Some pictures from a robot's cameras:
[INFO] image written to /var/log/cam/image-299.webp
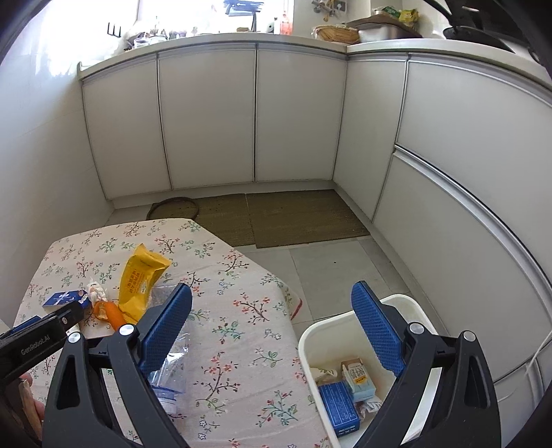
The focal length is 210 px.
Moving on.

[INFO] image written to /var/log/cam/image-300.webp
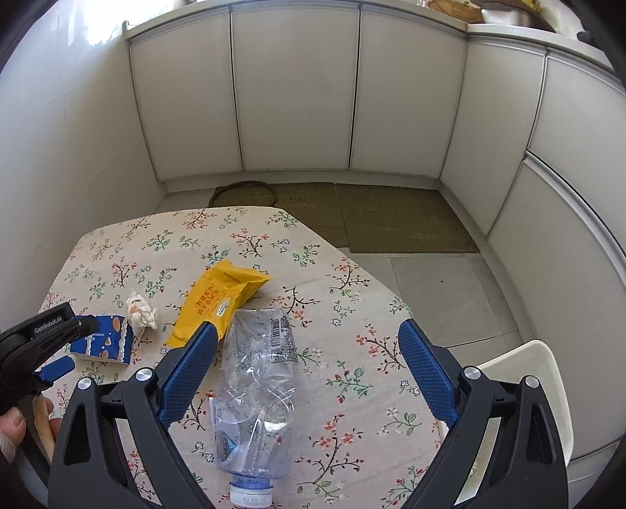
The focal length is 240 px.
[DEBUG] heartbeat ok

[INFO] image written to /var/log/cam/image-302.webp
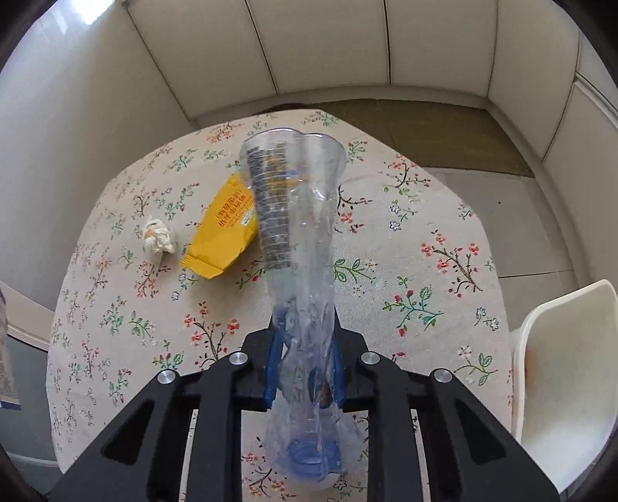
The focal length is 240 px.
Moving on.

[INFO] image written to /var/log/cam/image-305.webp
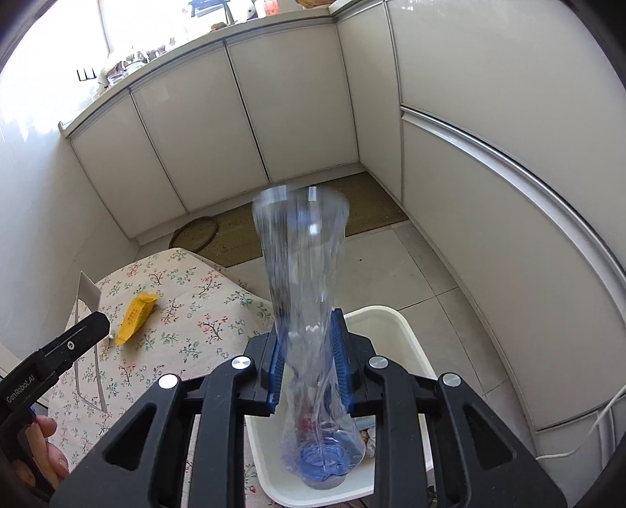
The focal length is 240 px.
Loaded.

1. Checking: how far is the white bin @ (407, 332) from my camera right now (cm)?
27.1 centimetres
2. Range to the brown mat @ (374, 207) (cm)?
87.7 centimetres
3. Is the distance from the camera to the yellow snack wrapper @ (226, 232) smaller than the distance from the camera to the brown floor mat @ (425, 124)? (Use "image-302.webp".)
yes
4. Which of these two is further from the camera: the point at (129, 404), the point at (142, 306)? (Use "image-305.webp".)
the point at (142, 306)
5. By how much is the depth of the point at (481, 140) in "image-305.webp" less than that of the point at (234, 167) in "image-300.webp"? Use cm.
56.5 centimetres
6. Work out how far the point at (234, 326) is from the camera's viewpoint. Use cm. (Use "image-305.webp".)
34.0 centimetres
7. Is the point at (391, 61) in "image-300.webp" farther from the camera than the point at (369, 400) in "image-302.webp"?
yes
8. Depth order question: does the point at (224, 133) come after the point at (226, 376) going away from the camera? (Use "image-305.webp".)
yes
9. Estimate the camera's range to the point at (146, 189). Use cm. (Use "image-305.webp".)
85.9 centimetres
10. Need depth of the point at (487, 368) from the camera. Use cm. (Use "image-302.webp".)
11.4 centimetres
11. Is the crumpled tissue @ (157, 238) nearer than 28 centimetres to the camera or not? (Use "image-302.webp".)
yes
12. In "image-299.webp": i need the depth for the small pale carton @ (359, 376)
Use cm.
35.9 centimetres
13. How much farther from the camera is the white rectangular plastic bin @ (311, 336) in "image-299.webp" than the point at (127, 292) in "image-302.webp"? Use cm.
5.3 centimetres
